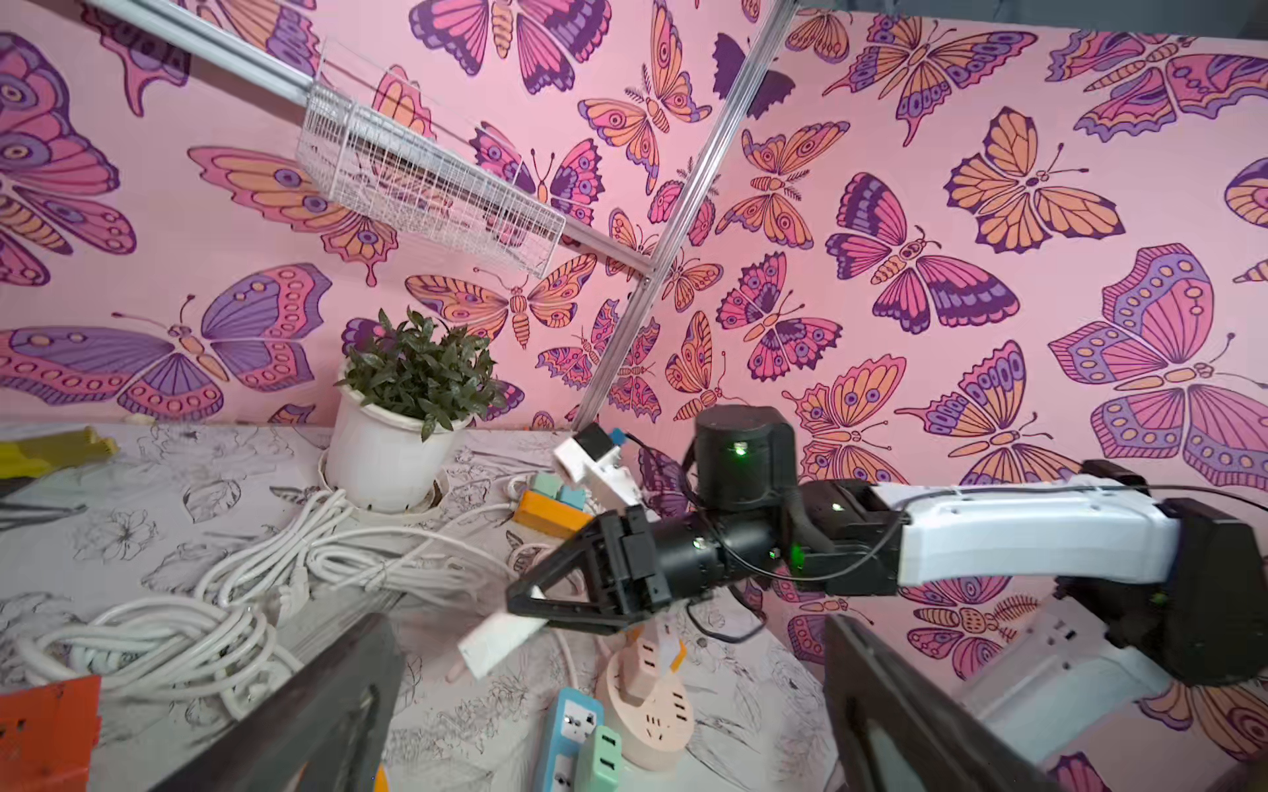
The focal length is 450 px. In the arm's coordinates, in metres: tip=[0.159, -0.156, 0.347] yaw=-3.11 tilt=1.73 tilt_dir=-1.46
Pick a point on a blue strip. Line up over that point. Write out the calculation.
Blue strip: pixel (570, 748)
Spot straight below the gripper: below the picture
Error right in the picture ≈ 0.106 m
Error up in the picture ≈ 0.213 m
Picture right, in the arm's axes = (cos(yaw), sin(yaw)) = (cos(-3.11), sin(-3.11)) = (-1.000, -0.032)
Picture up, in the arm's axes = (-sin(yaw), cos(yaw)) = (0.032, -1.000)
Move = error right × picture right + error up × picture up = 0.106 × (-1.000, -0.032) + 0.213 × (0.032, -1.000) = (-0.099, -0.216) m
Target = tip + move = (0.159, -0.156) + (-0.099, -0.216) = (0.060, -0.372) m
Length of the move = √((-0.099)² + (-0.216)²) = 0.238 m
Already lined up (within 0.02 m)? 0.238 ≥ 0.02, so no
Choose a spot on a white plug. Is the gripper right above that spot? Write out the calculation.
White plug: pixel (496, 637)
Spot straight below the gripper: below the picture
Error right in the picture ≈ -0.001 m
Error up in the picture ≈ 0.161 m
Picture right, in the arm's axes = (cos(yaw), sin(yaw)) = (cos(-3.11), sin(-3.11)) = (-1.000, -0.032)
Picture up, in the arm's axes = (-sin(yaw), cos(yaw)) = (0.032, -1.000)
Move = error right × picture right + error up × picture up = -0.001 × (-1.000, -0.032) + 0.161 × (0.032, -1.000) = (0.006, -0.161) m
Target = tip + move = (0.159, -0.156) + (0.006, -0.161) = (0.165, -0.317) m
Length of the move = √(0.006² + (-0.161)²) = 0.161 m
Lined up (within 0.02 m)? 0.161 ≥ 0.02, so no
